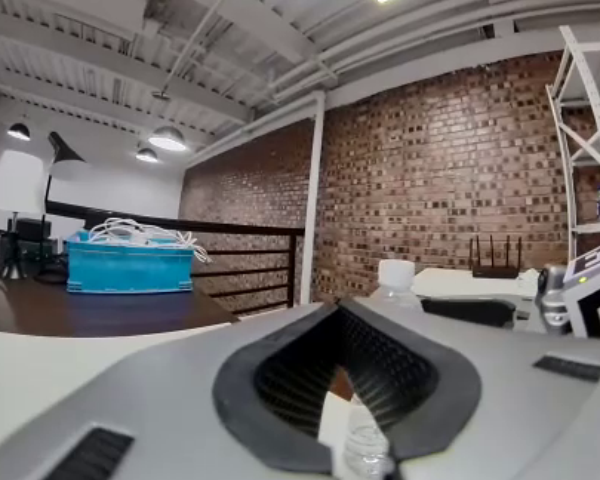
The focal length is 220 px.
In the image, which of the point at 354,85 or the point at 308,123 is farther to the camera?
the point at 308,123

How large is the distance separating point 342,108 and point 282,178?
3.596 feet

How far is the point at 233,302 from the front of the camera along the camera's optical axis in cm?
277.5

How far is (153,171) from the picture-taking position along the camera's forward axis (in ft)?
13.996

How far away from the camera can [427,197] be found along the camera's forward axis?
4.943ft

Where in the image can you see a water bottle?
(396,277)

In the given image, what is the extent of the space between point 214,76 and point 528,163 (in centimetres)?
347.7

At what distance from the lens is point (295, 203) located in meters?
2.479

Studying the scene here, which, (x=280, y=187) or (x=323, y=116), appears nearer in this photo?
(x=323, y=116)

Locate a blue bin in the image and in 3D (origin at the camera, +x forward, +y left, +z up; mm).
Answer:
(131, 261), at (606, 503, -82)

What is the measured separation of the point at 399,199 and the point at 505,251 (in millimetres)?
875

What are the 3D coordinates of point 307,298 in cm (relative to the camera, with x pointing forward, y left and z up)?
(221.2, -6.8, -57.5)

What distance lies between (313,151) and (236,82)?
5.394 ft

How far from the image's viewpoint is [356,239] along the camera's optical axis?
6.362ft

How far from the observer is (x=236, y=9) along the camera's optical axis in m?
1.187

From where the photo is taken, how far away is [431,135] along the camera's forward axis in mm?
1436

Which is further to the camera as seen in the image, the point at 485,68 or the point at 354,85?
the point at 354,85

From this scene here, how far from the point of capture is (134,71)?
201.1 centimetres

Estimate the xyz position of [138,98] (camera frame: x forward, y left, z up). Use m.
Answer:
(2.903, 2.830, 2.227)
